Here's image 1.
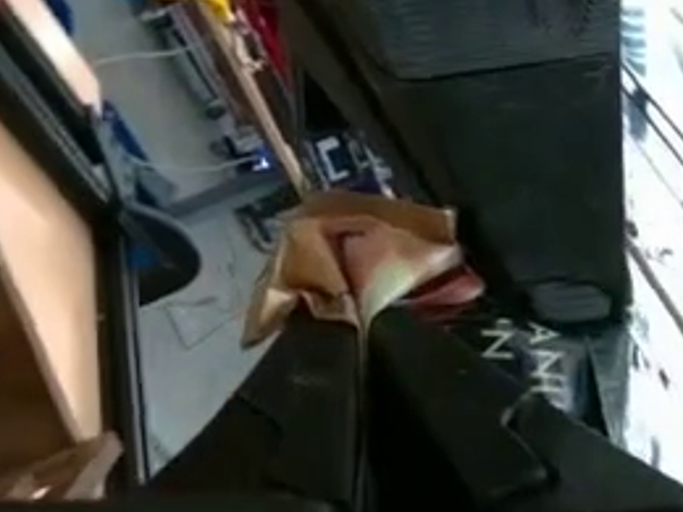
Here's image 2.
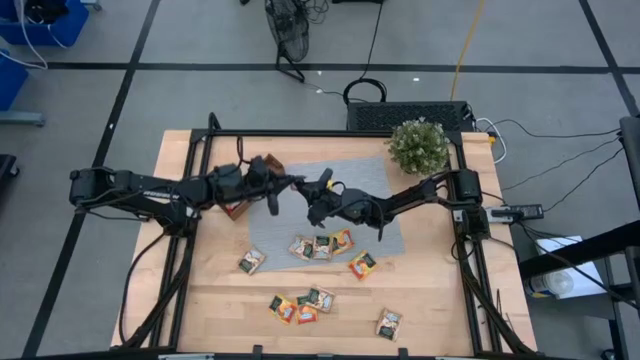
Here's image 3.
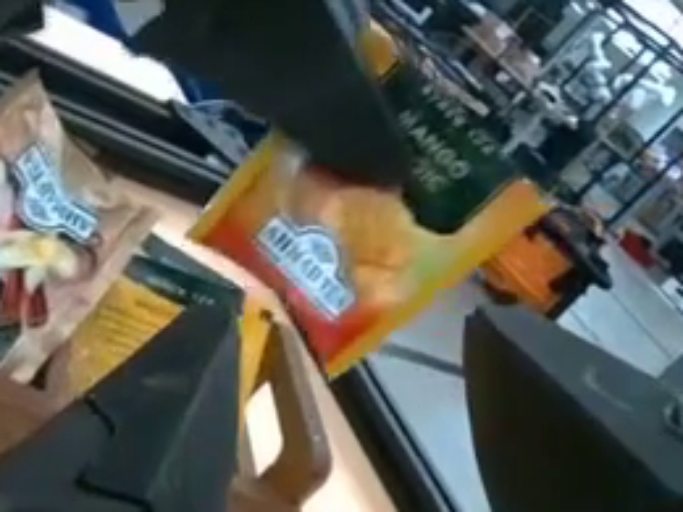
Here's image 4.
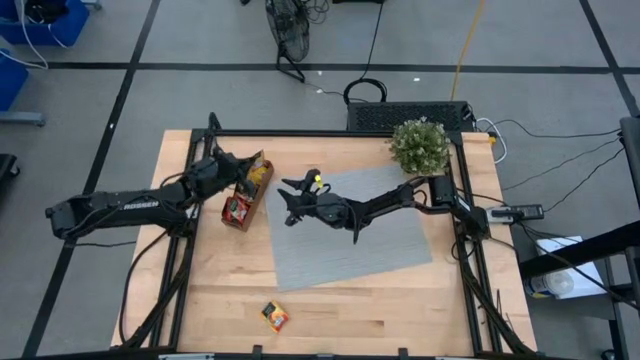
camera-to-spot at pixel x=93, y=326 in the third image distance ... 24.6 centimeters.
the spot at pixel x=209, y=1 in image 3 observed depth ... 18.4 centimeters.
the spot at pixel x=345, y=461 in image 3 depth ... 40.3 centimeters.
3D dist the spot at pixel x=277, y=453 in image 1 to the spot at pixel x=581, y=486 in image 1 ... 2.2 centimeters.
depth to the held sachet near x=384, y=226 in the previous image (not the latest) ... 21.5 centimeters.
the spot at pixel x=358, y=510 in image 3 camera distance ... 38.0 centimeters.
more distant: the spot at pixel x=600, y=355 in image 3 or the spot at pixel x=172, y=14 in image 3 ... The spot at pixel x=172, y=14 in image 3.
